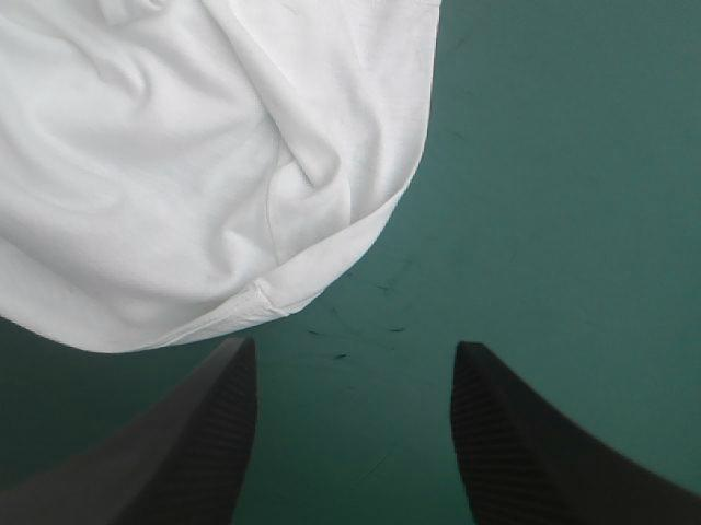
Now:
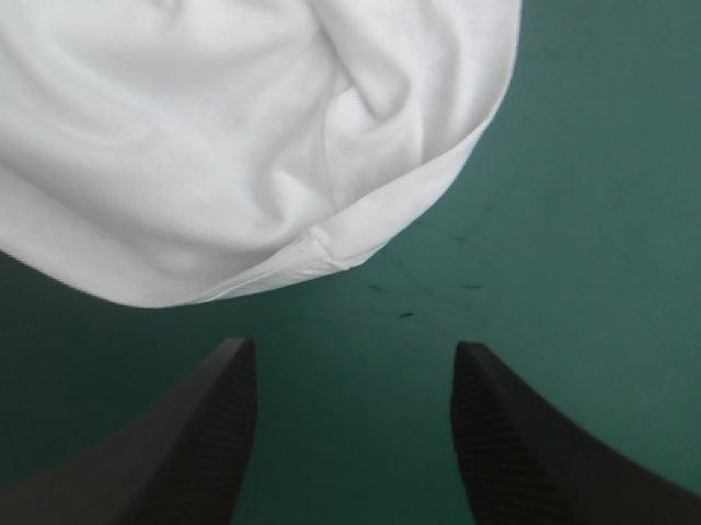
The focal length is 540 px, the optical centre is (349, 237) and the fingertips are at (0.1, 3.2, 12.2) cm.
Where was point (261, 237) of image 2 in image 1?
[212, 289]
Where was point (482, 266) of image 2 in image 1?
[404, 312]
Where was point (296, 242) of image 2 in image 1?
[242, 292]
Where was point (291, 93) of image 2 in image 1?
[241, 166]
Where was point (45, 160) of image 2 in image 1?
[27, 223]
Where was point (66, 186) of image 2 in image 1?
[43, 246]
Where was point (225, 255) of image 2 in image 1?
[179, 305]
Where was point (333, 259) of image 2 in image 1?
[274, 307]
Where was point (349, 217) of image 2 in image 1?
[288, 269]
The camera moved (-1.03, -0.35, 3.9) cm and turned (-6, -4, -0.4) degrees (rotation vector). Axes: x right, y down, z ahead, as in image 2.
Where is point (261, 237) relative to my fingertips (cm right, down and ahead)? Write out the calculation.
In image 1: (212, 289)
Lens distortion: small
Corrected for the turn = (212, 289) rotated by (6, 4, 0.4) degrees = (252, 231)
Parallax in x = 252 - 261 = -9 px, too small to triangulate
Depth by eye: about 21.2 cm
Right of the camera = (x - centre x) * depth / focal length = (261 - 349) * 21.2 / 540 = -3.5 cm
Down from the camera = (y - centre y) * depth / focal length = (237 - 237) * 21.2 / 540 = 0.0 cm
From the fingertips = (right, down, depth) - fingertips = (-3.5, 0.0, 21.2) - (0.1, 3.2, 12.2) = (-3.6, -3.2, 9.0) cm
Between the fingers? no
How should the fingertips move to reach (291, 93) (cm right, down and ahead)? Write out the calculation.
In image 1: (241, 166)
Lens distortion: small
Corrected for the turn = (241, 166) rotated by (6, 4, 0.4) degrees = (279, 108)
Parallax in y = 108 - 93 = 15 px
Pixels from centre = 108 - 237 = -129 px
Depth = (focal length * move down - pixels from centre * move ahead) / parallax = (540 * (-0.35) - (-129) * 3.9) / 15 = (-189 - (-503.1)) / 15 = 314.1 / 15 = 20.9 cm
Right of the camera = (x - centre x) * depth / focal length = (291 - 349) * 20.9 / 540 = -2.2 cm
Down from the camera = (y - centre y) * depth / focal length = (93 - 237) * 20.9 / 540 = -5.6 cm
From the fingertips = (right, down, depth) - fingertips = (-2.2, -5.6, 20.9) - (0.1, 3.2, 12.2) = (-2.3, -8.8, 8.7) cm
Between the fingers? no
